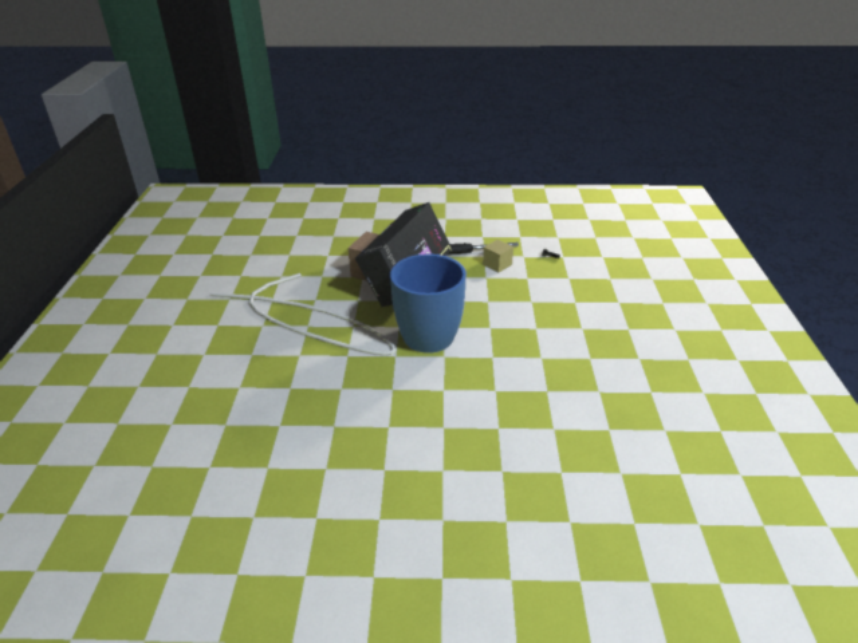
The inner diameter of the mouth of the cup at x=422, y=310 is 8.3 cm.
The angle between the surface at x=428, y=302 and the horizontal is 89°.
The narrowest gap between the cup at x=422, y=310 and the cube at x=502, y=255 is 14.0 cm.
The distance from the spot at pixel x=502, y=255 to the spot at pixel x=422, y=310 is 23.3 cm.
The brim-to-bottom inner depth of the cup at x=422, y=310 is 8.9 cm.
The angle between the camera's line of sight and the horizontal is 37°.
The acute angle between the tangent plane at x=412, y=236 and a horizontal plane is 62°.
